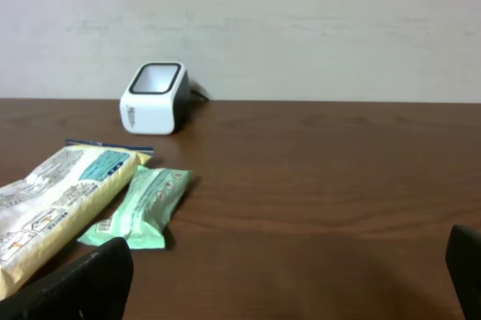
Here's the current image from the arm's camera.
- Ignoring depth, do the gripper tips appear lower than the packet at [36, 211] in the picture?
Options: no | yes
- yes
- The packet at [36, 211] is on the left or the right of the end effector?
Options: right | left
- left
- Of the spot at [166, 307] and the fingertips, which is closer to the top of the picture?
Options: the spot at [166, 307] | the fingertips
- the fingertips
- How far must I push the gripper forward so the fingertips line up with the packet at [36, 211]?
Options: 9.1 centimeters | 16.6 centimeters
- 16.6 centimeters
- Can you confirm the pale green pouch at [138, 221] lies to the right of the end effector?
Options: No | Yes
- No
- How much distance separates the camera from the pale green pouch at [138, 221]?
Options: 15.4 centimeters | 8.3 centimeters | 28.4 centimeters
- 28.4 centimeters
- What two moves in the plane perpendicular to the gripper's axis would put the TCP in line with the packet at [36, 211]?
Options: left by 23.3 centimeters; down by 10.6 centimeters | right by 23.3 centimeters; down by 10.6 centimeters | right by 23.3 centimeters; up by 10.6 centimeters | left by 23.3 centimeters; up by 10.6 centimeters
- left by 23.3 centimeters; down by 10.6 centimeters
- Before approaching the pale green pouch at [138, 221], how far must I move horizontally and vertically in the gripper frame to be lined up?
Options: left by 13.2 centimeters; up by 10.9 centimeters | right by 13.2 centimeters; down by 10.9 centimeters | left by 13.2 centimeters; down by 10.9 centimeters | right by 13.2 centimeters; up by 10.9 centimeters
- left by 13.2 centimeters; down by 10.9 centimeters
